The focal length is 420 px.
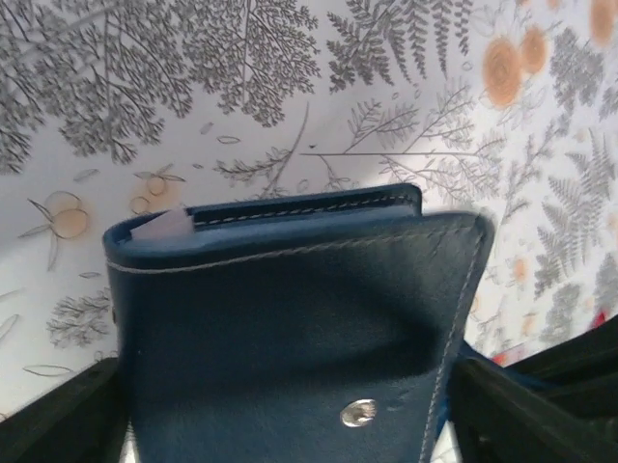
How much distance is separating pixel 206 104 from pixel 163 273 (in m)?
0.094

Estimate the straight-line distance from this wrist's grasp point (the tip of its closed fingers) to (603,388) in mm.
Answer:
77

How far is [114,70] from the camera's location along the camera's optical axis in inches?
5.17

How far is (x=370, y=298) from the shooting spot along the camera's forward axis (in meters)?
0.088

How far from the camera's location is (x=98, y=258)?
13.4 centimetres

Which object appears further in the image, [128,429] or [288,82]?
[288,82]

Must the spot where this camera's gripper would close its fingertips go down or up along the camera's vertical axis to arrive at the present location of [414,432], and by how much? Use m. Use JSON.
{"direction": "down", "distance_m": 0.018}

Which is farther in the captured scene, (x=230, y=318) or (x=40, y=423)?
(x=230, y=318)

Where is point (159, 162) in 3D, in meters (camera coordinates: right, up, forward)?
(-0.052, 0.024, 0.143)

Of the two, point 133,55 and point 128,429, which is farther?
point 133,55

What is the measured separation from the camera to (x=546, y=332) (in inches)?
12.92

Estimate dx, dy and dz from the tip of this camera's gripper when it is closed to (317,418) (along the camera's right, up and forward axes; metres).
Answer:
(0.006, -0.010, 0.003)

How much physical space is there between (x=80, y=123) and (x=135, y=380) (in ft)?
0.282

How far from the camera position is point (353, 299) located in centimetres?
8.7

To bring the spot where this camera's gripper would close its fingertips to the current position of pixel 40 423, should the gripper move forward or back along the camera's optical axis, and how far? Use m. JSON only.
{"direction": "back", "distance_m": 0.034}

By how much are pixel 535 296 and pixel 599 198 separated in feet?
0.394

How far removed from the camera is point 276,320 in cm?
8.4

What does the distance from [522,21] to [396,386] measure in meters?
0.267

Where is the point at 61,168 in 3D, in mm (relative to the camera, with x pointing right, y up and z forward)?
(-77, 20, 125)

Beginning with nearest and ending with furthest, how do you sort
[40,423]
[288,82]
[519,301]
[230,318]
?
[40,423] → [230,318] → [288,82] → [519,301]

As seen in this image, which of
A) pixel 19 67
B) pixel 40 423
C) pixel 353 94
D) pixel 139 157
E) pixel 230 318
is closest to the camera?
pixel 40 423

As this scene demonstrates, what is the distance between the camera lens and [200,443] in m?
0.093

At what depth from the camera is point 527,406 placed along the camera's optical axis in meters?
0.070

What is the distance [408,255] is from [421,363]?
30 millimetres

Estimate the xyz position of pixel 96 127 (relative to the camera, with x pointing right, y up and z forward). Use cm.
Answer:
(-6.9, 3.3, 13.0)

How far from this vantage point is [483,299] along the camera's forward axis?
0.893ft

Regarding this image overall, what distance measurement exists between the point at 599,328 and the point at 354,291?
76 mm
